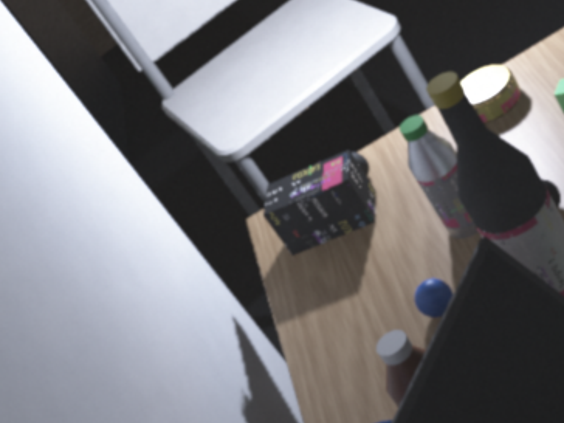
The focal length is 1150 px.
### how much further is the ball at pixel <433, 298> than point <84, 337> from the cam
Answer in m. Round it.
Roughly 0.17 meters.

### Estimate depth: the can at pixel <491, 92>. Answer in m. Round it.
Roughly 1.46 meters.

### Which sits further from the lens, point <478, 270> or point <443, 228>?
Point <443, 228>.

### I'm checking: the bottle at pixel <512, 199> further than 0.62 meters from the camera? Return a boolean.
True

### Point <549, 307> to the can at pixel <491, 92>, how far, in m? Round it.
Roughly 0.51 meters.

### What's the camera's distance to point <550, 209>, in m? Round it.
Roughly 1.06 meters.

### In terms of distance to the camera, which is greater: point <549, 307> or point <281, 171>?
Point <281, 171>.

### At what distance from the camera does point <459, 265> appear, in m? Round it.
Roughly 1.30 meters.

